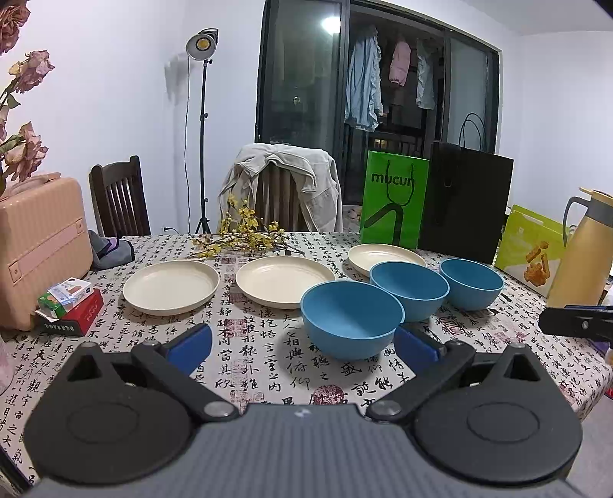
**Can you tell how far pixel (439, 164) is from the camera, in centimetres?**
The camera is 74.4 cm from pixel (439, 164).

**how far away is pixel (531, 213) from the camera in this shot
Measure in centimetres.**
It's about 62.5 cm away.

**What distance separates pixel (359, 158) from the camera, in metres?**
That's 3.636 m.

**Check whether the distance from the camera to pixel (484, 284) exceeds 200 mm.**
yes

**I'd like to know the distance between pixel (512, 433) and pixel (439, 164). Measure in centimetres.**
They're about 84.3 cm apart.

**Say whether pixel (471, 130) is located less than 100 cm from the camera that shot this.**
no

